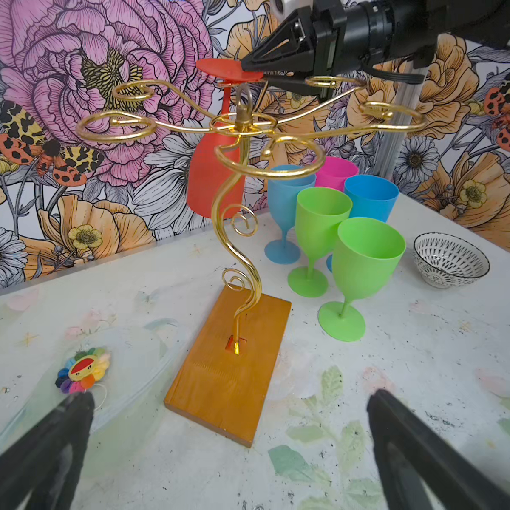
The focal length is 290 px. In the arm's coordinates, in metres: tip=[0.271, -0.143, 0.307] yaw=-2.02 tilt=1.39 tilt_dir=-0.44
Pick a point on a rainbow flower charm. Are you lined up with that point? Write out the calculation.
Rainbow flower charm: pixel (86, 367)
Spot straight below the gripper: below the picture
Error right in the picture ~ -0.205 m
Error up in the picture ~ 0.184 m
Picture right, in the arm's axes = (cos(yaw), sin(yaw)) = (cos(-2.02), sin(-2.02)) = (-0.434, -0.901)
Picture up, in the arm's axes = (-sin(yaw), cos(yaw)) = (0.901, -0.434)
Move = error right * picture right + error up * picture up = -0.205 * (-0.434, -0.901) + 0.184 * (0.901, -0.434) = (0.255, 0.105) m
Target = tip + move = (0.271, -0.143) + (0.255, 0.105) = (0.526, -0.038) m
Distance to move = sqrt(0.255**2 + 0.105**2) = 0.276 m
Lined up (within 0.02 m)? 0.276 >= 0.02, so no
